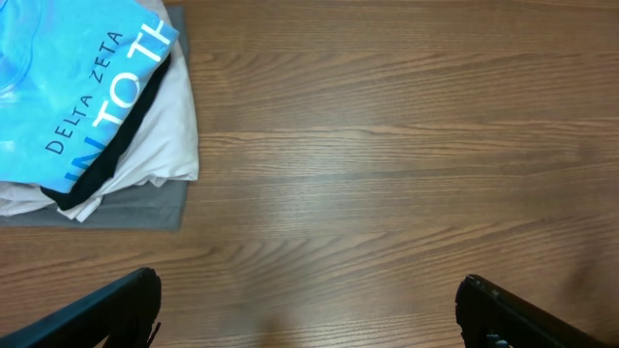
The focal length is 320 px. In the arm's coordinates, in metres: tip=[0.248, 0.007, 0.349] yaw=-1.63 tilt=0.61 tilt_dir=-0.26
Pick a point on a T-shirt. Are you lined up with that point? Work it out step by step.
T-shirt: pixel (84, 47)
Where the gripper would land if it went straight down: (275, 233)
Offset right in the image: about -0.205 m
Offset up in the image: about 0.194 m
Image right, in the arm's axes = (cos(yaw), sin(yaw)) = (cos(-1.63), sin(-1.63)) = (-0.059, -0.998)
Image up, in the arm's axes = (-sin(yaw), cos(yaw)) = (0.998, -0.059)
Move = offset right * image right + offset up * image up = -0.205 * (-0.059, -0.998) + 0.194 * (0.998, -0.059) = (0.206, 0.193) m
New position = tip + move = (0.248, 0.007) + (0.206, 0.193) = (0.454, 0.200) m
Distance to move = sqrt(0.206^2 + 0.193^2) = 0.282 m
Lined up (within 0.02 m)? 0.282 >= 0.02, so no
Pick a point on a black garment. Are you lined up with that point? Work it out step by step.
Black garment: pixel (100, 172)
Where the gripper would land if it went straight down: (275, 233)
Offset right in the image: about -0.206 m
Offset up in the image: about 0.072 m
Image right, in the arm's axes = (cos(yaw), sin(yaw)) = (cos(-1.63), sin(-1.63)) = (-0.059, -0.998)
Image up, in the arm's axes = (-sin(yaw), cos(yaw)) = (0.998, -0.059)
Move = offset right * image right + offset up * image up = -0.206 * (-0.059, -0.998) + 0.072 * (0.998, -0.059) = (0.084, 0.201) m
New position = tip + move = (0.248, 0.007) + (0.084, 0.201) = (0.332, 0.208) m
Distance to move = sqrt(0.084^2 + 0.201^2) = 0.218 m
Lined up (within 0.02 m)? 0.218 >= 0.02, so no
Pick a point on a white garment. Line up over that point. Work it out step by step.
White garment: pixel (158, 159)
Where the gripper would land if it went straight down: (275, 233)
Offset right in the image: about -0.146 m
Offset up in the image: about 0.091 m
Image right, in the arm's axes = (cos(yaw), sin(yaw)) = (cos(-1.63), sin(-1.63)) = (-0.059, -0.998)
Image up, in the arm's axes = (-sin(yaw), cos(yaw)) = (0.998, -0.059)
Move = offset right * image right + offset up * image up = -0.146 * (-0.059, -0.998) + 0.091 * (0.998, -0.059) = (0.099, 0.140) m
New position = tip + move = (0.248, 0.007) + (0.099, 0.140) = (0.347, 0.147) m
Distance to move = sqrt(0.099^2 + 0.140^2) = 0.171 m
Lined up to begin with (within 0.02 m)? 0.171 >= 0.02, so no
